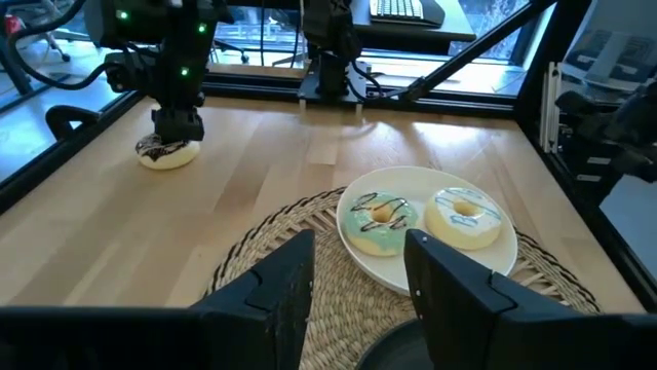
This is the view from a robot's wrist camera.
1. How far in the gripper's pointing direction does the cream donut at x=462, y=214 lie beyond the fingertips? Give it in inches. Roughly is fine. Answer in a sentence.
In the gripper's forward direction, the gap from the tips to the cream donut at x=462, y=214 measures 10 in.
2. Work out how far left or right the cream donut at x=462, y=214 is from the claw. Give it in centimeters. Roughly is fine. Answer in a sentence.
Lining my fingers up with the cream donut at x=462, y=214 takes a sideways move of 13 cm right.
